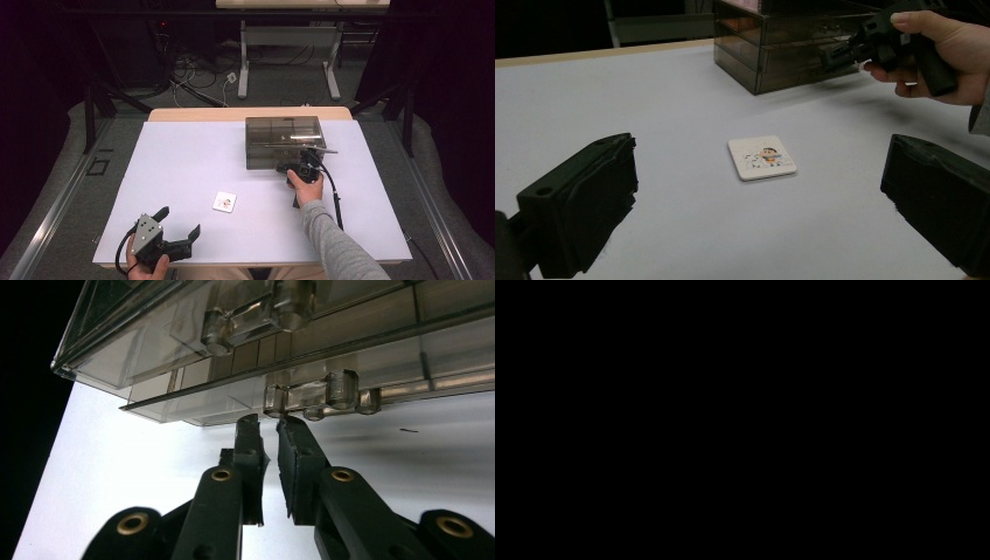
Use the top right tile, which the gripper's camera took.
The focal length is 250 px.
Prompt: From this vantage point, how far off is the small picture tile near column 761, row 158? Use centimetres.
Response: 25.2

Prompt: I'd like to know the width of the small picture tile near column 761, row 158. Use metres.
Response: 0.058

